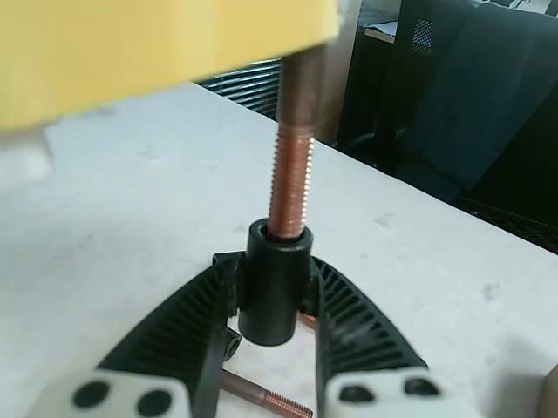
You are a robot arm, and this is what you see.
[request] Find which of the surface at column 282, row 161 and the surface at column 68, row 306 lies farther from the camera.
[reply] The surface at column 68, row 306.
[request] Find which of the surface at column 117, row 192 and the short black cylindrical sleeve at pixel column 275, row 300 lies farther from the camera.
[reply] The surface at column 117, row 192.
[request] Find which of the surface at column 202, row 306 and the surface at column 115, row 164 lies farther from the camera.
[reply] The surface at column 115, row 164.
[request] Compute the norm of the vector from the surface at column 66, row 138 to the short black cylindrical sleeve at pixel column 275, row 300. Answer in cm.
[reply] About 38 centimetres.
[request] What is the distance between the camera and the surface at column 66, row 138, in cm?
[reply] About 41 centimetres.
[request] What's the depth to the surface at column 57, row 136, in cm?
[reply] About 41 centimetres.
